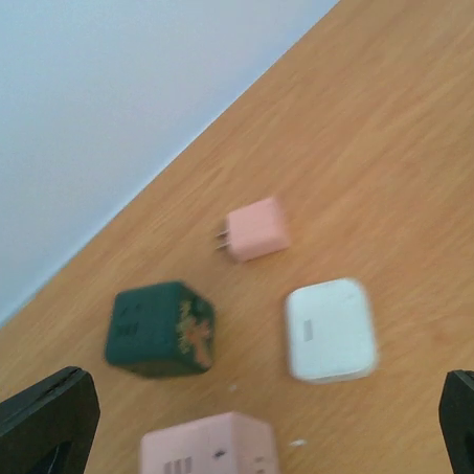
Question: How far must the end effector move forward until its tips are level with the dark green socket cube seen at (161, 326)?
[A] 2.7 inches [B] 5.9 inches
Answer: B

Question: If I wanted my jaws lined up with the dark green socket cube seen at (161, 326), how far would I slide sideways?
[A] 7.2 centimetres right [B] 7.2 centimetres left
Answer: B

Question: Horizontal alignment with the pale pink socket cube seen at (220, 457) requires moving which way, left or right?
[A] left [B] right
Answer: A

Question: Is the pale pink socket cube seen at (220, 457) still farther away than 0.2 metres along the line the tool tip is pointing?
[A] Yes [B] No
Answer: B

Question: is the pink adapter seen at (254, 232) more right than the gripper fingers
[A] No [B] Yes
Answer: A

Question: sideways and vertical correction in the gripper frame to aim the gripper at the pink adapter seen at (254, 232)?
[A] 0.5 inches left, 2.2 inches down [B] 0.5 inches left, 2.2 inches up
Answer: A

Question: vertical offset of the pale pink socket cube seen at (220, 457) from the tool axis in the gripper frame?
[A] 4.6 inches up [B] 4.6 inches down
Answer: B

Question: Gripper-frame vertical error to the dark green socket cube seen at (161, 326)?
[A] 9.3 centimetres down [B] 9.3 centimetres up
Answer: A

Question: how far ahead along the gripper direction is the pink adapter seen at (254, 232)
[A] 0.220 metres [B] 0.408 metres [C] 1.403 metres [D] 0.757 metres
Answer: A

